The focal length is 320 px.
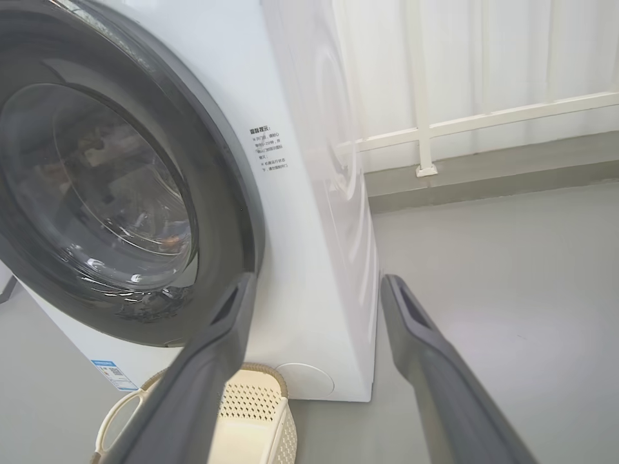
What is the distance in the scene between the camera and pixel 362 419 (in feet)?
1.764

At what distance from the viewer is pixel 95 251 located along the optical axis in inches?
20.27

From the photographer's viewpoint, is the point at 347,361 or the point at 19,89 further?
the point at 347,361

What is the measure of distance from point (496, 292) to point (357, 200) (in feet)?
1.304

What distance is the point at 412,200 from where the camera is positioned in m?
1.180

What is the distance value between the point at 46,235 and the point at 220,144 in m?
0.399

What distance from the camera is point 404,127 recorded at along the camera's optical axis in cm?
124.3

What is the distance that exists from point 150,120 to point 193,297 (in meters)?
0.238

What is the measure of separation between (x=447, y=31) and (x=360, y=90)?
0.331m

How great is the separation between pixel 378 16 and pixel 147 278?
1.110 metres

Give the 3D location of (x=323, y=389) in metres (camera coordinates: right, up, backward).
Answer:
(0.023, -0.282, -0.542)

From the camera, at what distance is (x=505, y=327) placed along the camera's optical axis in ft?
2.073

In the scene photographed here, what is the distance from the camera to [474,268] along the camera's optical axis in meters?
0.813

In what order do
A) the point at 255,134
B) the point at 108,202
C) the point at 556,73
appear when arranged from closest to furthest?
the point at 255,134 < the point at 108,202 < the point at 556,73

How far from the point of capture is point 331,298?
42.9 centimetres

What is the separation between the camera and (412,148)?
1.291m

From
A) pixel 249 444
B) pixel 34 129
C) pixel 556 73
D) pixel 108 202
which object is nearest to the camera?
pixel 34 129

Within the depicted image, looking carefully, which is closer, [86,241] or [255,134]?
[255,134]

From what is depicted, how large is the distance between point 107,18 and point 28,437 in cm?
94.1

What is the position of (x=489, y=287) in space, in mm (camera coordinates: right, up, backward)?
(424, -132, -737)

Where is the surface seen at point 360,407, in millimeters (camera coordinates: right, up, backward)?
(93, -325, -557)

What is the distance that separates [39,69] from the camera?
0.333m

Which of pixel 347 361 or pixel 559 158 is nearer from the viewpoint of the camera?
pixel 347 361
